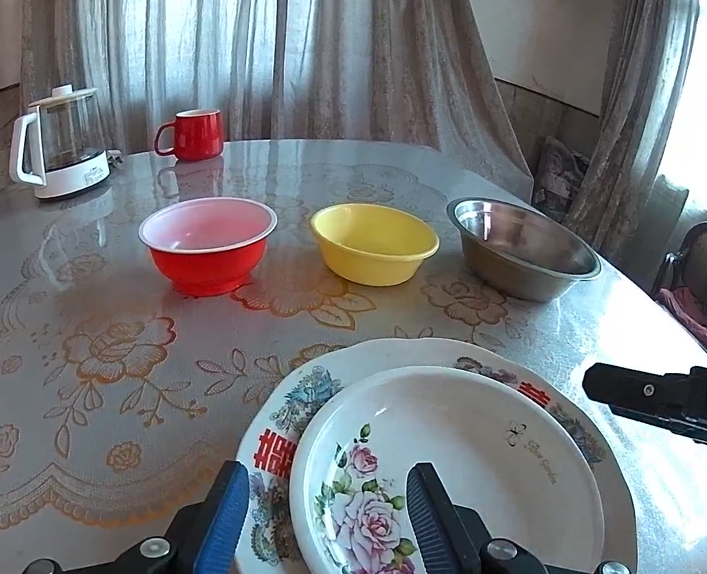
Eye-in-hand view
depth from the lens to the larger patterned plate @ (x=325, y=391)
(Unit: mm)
196 millimeters

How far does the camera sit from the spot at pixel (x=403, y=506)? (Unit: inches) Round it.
6 inches

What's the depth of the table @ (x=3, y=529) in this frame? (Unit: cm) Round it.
12 centimeters

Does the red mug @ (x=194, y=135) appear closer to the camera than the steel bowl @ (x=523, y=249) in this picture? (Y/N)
N

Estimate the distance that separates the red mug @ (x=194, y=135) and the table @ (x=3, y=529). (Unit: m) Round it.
0.64 meters

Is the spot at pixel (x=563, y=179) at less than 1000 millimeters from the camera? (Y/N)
N

